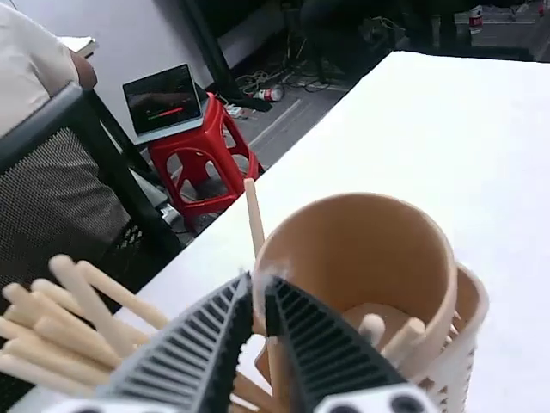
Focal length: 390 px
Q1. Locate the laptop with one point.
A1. (163, 102)

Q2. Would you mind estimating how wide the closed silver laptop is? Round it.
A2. I can't answer that: there isn't a closed silver laptop in the photo.

